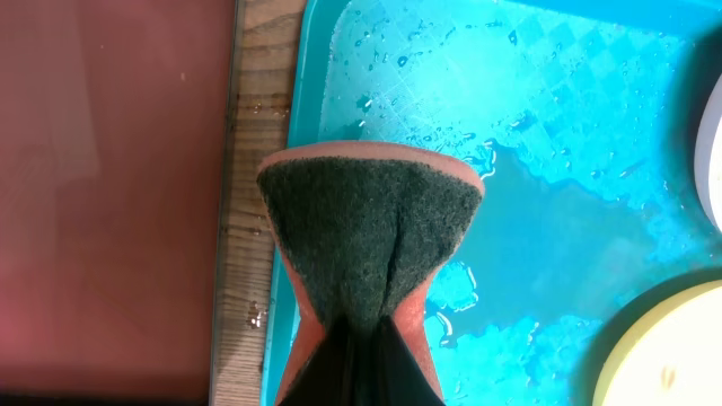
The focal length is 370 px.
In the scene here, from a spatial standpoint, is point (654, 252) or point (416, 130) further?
point (654, 252)

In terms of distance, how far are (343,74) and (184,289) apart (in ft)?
0.50

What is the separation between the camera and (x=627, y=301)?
0.777 ft

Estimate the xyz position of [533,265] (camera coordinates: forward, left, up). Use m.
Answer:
(0.225, -0.105, -0.038)

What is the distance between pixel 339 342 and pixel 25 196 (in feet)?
0.70

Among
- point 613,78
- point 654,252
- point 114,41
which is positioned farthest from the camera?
point 654,252

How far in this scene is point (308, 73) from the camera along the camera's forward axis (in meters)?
0.18

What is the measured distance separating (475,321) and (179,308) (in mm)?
181

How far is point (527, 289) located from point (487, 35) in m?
0.15

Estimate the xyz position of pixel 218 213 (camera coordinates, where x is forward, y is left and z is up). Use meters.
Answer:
(0.203, 0.081, -0.005)

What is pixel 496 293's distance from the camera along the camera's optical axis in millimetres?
229

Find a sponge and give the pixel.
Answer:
(367, 227)

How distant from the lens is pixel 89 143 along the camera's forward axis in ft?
0.62

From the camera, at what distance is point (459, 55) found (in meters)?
0.19

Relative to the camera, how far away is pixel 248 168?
0.656 ft

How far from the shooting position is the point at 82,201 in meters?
0.20

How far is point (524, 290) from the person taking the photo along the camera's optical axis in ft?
0.75

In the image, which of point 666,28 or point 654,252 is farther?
point 654,252
